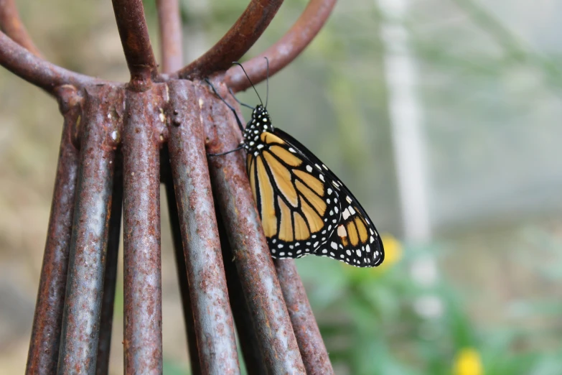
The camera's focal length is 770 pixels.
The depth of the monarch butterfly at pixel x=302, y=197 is 9.4 inches.
